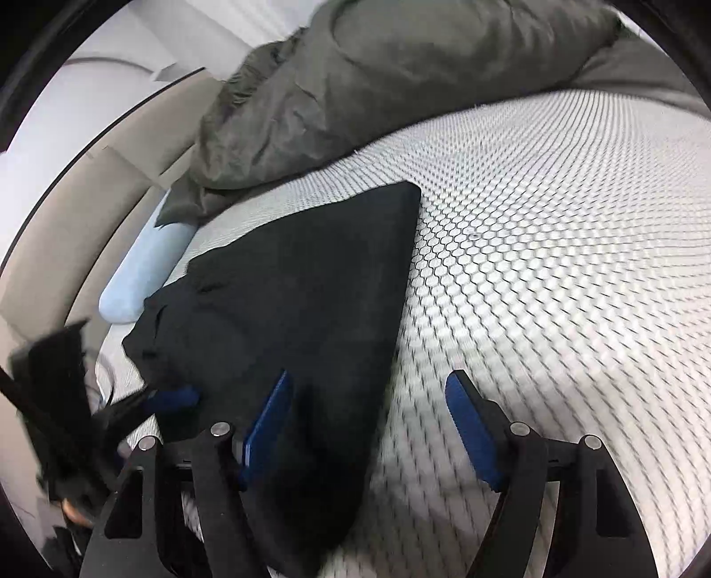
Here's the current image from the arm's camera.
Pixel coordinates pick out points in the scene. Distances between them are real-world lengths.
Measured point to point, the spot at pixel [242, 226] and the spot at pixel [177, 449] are 0.53 m apart.
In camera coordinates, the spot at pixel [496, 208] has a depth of 0.20 m.
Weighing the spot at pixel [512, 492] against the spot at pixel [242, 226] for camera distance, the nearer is the spot at pixel [512, 492].
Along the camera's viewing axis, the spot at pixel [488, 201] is 0.21 m out.
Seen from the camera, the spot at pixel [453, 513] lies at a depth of 0.10 m.
